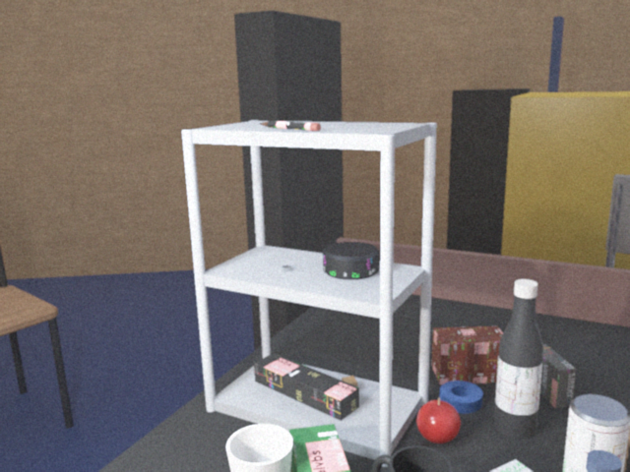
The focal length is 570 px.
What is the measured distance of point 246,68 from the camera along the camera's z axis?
5.741 ft

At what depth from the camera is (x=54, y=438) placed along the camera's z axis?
2022 mm

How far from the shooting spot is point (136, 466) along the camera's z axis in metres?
0.795

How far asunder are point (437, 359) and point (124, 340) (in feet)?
6.974

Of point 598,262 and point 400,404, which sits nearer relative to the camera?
point 400,404

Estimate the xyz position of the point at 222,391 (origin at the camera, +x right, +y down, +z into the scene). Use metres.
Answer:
(-0.152, 0.258, 0.945)

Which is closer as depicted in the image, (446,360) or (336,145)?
(336,145)

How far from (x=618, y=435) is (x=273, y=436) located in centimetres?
40.7

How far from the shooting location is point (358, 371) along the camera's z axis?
1.035 metres

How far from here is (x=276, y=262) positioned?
911 mm

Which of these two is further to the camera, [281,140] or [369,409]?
[369,409]

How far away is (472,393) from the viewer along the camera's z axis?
0.918 metres

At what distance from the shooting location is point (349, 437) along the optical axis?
32.20 inches

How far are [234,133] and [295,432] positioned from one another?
0.402m

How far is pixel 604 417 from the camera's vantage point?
67.1cm

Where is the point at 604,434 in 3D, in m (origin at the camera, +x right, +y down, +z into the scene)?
(0.338, 0.231, 0.665)

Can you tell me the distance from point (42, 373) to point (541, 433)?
2.250m
